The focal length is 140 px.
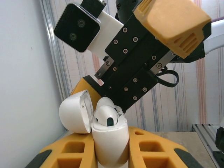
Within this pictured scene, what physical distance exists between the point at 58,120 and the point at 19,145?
0.288 metres

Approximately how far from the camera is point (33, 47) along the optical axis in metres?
0.765

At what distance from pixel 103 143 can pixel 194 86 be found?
73.1cm

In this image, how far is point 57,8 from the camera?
2.593ft

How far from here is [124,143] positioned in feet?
0.229

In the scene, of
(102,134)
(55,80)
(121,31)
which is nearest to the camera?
(102,134)

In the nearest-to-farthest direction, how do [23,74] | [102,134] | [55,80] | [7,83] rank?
[102,134] → [7,83] → [23,74] → [55,80]

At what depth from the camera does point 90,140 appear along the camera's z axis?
2.80 inches

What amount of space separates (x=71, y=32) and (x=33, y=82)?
0.707m

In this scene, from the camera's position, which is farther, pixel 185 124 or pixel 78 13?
pixel 185 124

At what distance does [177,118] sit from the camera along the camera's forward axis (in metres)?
0.720

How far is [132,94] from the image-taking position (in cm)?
15.9

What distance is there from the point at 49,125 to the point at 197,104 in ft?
2.754

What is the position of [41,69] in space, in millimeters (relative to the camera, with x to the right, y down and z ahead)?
(-411, -83, 808)

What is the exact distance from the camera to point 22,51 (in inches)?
27.41

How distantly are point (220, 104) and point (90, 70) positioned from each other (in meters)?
0.690

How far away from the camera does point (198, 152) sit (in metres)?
0.516

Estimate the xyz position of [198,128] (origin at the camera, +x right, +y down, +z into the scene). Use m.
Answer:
(0.427, 0.223, 0.657)

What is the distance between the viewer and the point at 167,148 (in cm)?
6.2

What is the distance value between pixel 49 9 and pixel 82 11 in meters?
0.819

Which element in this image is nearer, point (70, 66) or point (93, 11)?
point (93, 11)

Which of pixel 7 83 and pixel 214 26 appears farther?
pixel 7 83

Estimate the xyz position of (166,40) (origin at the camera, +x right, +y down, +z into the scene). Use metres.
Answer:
(0.026, -0.020, 0.064)
